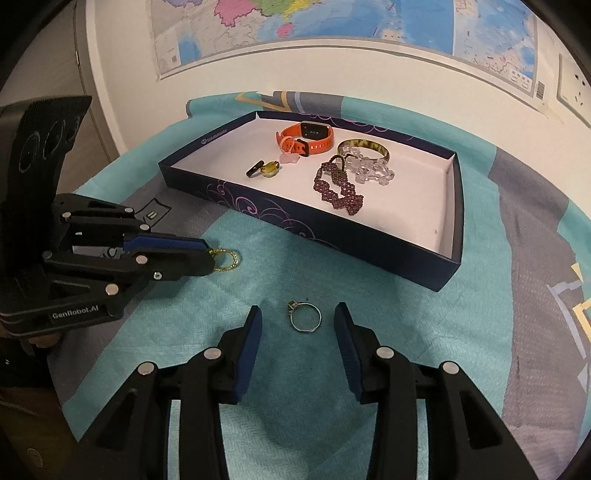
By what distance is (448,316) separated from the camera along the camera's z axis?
116 millimetres

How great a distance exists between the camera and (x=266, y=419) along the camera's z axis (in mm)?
91

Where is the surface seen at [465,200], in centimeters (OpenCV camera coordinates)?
(17.8, -5.8, 18.6)

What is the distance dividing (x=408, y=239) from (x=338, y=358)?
0.341 feet

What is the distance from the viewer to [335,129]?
0.865 feet

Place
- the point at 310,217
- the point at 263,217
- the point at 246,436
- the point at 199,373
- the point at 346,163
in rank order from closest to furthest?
the point at 199,373, the point at 246,436, the point at 310,217, the point at 263,217, the point at 346,163

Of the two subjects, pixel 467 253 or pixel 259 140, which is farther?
pixel 259 140

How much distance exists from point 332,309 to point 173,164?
0.787ft

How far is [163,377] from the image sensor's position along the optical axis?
0.215ft

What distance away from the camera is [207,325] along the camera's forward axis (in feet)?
0.414

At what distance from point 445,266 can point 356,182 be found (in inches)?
4.88

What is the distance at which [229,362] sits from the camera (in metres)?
0.075

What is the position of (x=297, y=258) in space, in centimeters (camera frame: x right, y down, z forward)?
(0.0, 0.2, 15.4)

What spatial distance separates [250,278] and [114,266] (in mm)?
86

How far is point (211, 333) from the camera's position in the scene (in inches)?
4.83

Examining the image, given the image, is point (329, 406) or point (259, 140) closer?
point (329, 406)

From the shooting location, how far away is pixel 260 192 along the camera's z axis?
153 millimetres

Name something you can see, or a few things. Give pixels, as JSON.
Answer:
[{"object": "silver ring", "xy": [305, 318]}, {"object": "tray", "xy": [453, 255]}]
